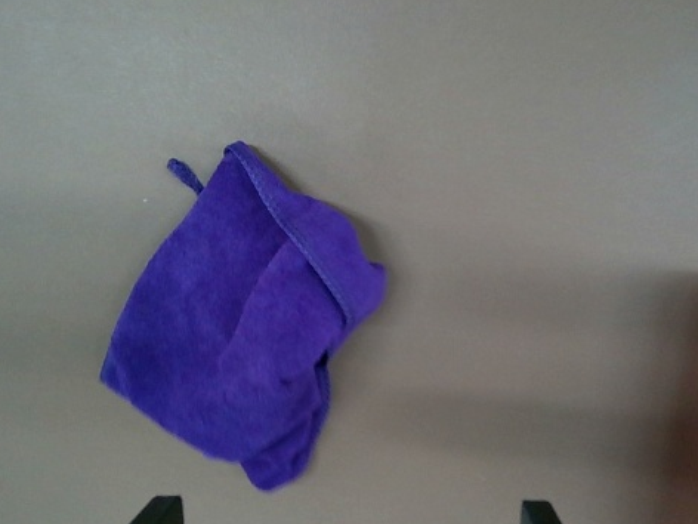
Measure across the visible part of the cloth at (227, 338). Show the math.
Physical span ≈ 15.6 cm
Edge pixels: (182, 438), (293, 193)
Span in the image = √((293 − 182)² + (438 − 193)²) = 269 px
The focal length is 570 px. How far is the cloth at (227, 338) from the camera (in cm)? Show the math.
Depth = focal length × physical span / span in the image = 570 × 15.6 / 269 = 33.1 cm
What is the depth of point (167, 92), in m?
0.32
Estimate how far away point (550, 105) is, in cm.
31.6
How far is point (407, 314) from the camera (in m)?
0.35
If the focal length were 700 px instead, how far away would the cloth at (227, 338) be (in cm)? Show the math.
Depth = focal length × physical span / span in the image = 700 × 15.6 / 269 = 40.6 cm
